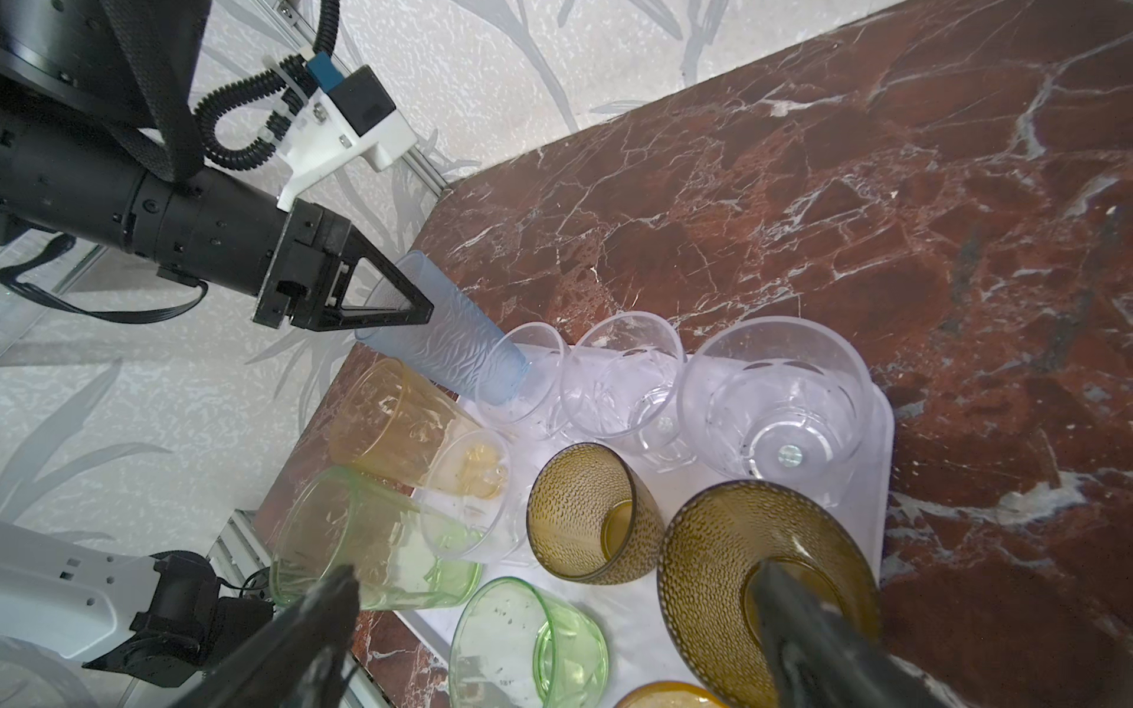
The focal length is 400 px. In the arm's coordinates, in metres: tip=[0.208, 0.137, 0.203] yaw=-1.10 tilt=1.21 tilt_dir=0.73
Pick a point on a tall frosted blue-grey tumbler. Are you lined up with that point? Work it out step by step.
Tall frosted blue-grey tumbler: pixel (446, 347)
Where the gripper would land, going straight down: (695, 629)
Offset right in the picture: about -0.148 m
Offset up in the picture: about 0.187 m
Picture right, in the arm's axes = (cos(yaw), sin(yaw)) = (cos(-1.10), sin(-1.10)) = (0.454, -0.891)
Picture up, in the arm's axes = (-sin(yaw), cos(yaw)) = (0.891, 0.454)
Move = offset right * picture right + offset up * picture up = -0.148 * (0.454, -0.891) + 0.187 * (0.891, 0.454) = (0.099, 0.217) m
Goal = tip + move = (0.208, 0.137) + (0.099, 0.217) = (0.307, 0.354) m
Distance to move = sqrt(0.099^2 + 0.217^2) = 0.239 m
Lined up (within 0.02 m)? 0.239 >= 0.02, so no
